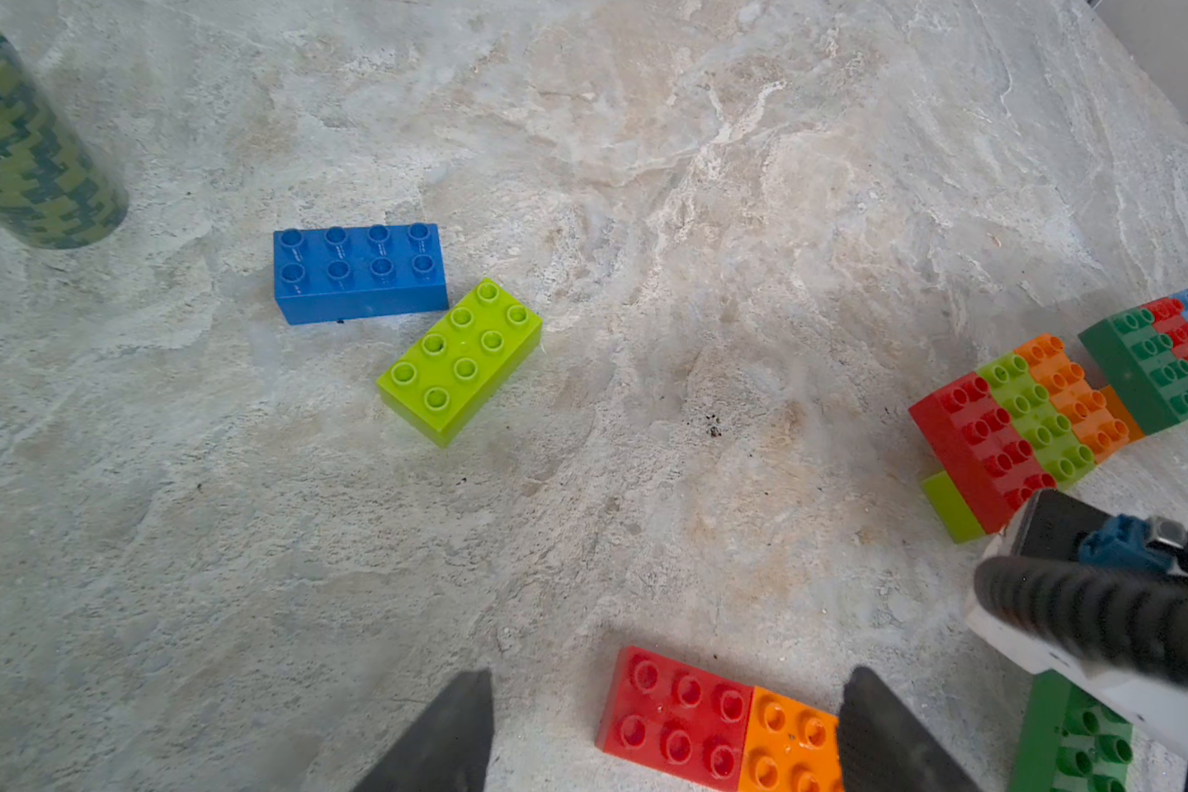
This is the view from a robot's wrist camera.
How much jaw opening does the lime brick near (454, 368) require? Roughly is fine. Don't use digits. three centimetres
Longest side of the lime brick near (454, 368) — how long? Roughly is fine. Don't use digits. six centimetres
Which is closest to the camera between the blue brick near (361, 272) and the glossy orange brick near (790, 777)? the glossy orange brick
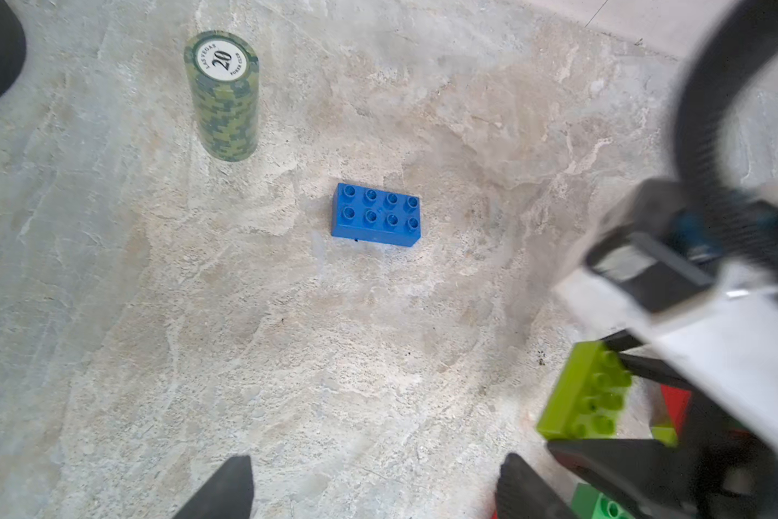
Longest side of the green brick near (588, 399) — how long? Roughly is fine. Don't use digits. five centimetres
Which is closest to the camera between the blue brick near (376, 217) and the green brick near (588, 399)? the green brick
